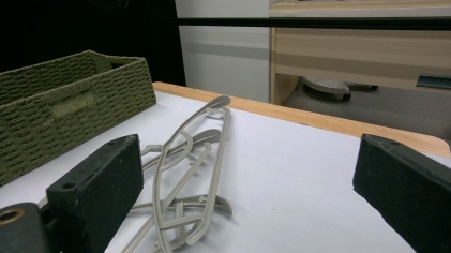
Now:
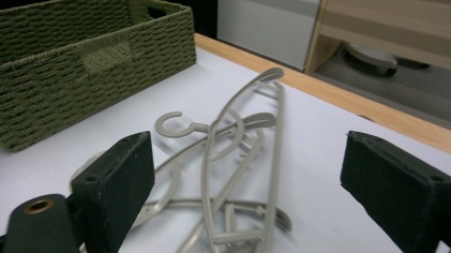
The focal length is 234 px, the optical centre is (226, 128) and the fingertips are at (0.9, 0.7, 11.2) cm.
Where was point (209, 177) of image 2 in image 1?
[160, 183]
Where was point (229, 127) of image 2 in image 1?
[181, 145]
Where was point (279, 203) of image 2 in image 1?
[221, 193]
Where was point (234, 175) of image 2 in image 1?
[182, 179]
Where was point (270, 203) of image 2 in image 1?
[211, 192]
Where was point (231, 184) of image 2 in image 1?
[179, 187]
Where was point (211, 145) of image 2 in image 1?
[163, 159]
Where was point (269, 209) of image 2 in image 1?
[209, 197]
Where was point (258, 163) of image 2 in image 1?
[207, 170]
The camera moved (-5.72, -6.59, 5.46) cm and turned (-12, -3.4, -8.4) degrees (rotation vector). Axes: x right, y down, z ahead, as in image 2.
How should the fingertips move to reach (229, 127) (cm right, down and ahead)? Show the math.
Match in image 1: (181, 145)
Lens distortion: small
Without the rotation = (181, 145) rotated by (12, 3.4, 8.4) degrees = (197, 90)
Disparity in y = 90 − 127 = -37 px
Pixels from centre = 90 − 128 = -38 px
Depth = (focal length × move down − pixels from centre × move ahead) / disparity = (234 × (-6.59) − (-38) × 5.46) / (-37) = (-1542.06 − (-207.48)) / (-37) = -1334.58 / (-37) = 36.1 cm
Right of the camera = (x − centre x) × depth / focal length = (229 − 226) × 36.1 / 234 = 0.5 cm
Down from the camera = (y − centre y) × depth / focal length = (127 − 128) × 36.1 / 234 = -0.2 cm
Offset = (right, down, depth) − fingertips = (0.5, -0.2, 36.1) − (0.9, 0.7, 11.2) = (-0.4, -0.9, 24.9) cm
Would the fingertips close on that exact spot? no
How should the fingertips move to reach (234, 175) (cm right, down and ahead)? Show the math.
Match in image 1: (182, 179)
Lens distortion: small
Without the rotation = (182, 179) rotated by (12, 3.4, 8.4) degrees = (194, 123)
Disparity in y = 123 − 175 = -52 px
Pixels from centre = 123 − 128 = -5 px
Depth = (focal length × move down − pixels from centre × move ahead) / disparity = (234 × (-6.59) − (-5) × 5.46) / (-52) = (-1542.06 − (-27.3)) / (-52) = -1514.76 / (-52) = 29.1 cm
Right of the camera = (x − centre x) × depth / focal length = (234 − 226) × 29.1 / 234 = 1.0 cm
Down from the camera = (y − centre y) × depth / focal length = (175 − 128) × 29.1 / 234 = 5.8 cm
Offset = (right, down, depth) − fingertips = (1.0, 5.8, 29.1) − (0.9, 0.7, 11.2) = (0.1, 5.1, 17.9) cm
Would the fingertips close on that exact spot? no
